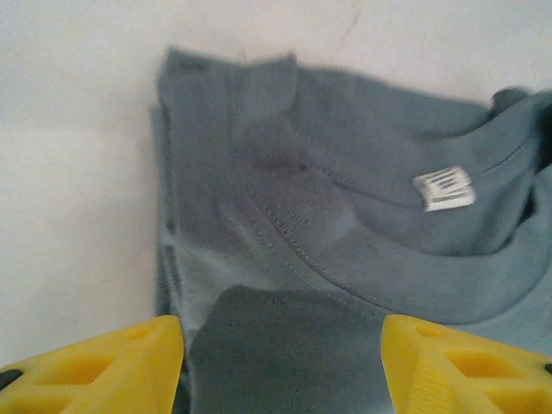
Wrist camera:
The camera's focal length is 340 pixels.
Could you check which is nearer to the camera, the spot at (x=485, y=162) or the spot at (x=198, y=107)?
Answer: spot at (x=198, y=107)
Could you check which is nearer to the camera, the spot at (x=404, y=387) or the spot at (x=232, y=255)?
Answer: spot at (x=404, y=387)
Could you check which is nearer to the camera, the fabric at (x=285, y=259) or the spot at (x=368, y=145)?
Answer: fabric at (x=285, y=259)
